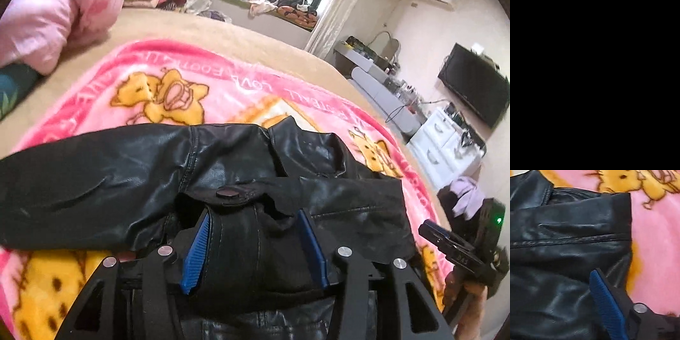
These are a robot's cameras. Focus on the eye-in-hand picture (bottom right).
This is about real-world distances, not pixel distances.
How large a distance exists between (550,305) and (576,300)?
0.025 m

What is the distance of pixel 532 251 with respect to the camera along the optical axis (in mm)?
180

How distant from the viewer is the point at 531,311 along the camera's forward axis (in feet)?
0.526

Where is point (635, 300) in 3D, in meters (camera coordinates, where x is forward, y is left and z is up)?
(0.196, -0.047, -0.050)

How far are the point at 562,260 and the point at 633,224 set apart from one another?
0.418 ft

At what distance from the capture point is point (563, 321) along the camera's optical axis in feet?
0.523

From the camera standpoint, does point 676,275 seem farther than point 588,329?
Yes

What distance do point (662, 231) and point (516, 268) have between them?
0.196m

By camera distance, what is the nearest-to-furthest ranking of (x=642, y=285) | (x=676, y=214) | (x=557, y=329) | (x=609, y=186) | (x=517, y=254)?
1. (x=557, y=329)
2. (x=517, y=254)
3. (x=642, y=285)
4. (x=676, y=214)
5. (x=609, y=186)

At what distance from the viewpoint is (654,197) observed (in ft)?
0.952

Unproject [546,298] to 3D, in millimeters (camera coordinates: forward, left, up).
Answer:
(168, 44, -43)

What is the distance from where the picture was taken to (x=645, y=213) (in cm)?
27.0

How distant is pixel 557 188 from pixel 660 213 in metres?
0.174

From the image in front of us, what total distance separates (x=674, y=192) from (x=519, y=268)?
28.0cm

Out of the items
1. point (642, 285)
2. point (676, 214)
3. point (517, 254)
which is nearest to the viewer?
point (517, 254)

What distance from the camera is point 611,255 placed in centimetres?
18.8

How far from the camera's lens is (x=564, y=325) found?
0.158 metres

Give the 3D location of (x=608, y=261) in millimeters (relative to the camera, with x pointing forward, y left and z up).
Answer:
(185, -14, -6)

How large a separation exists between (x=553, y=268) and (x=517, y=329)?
7.0 centimetres

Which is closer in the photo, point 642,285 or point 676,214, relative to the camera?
point 642,285

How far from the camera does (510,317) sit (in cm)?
15.5

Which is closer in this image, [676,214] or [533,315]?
[533,315]

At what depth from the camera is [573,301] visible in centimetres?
17.1
